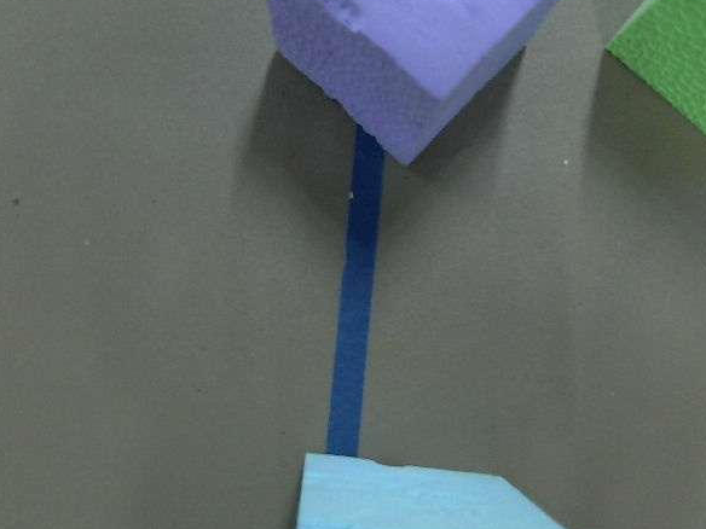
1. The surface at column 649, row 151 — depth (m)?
0.184
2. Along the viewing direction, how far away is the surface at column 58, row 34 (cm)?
17.9
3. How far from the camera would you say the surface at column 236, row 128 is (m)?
0.179
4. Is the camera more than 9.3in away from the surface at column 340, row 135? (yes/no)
no
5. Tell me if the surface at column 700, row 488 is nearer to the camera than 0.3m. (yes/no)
yes
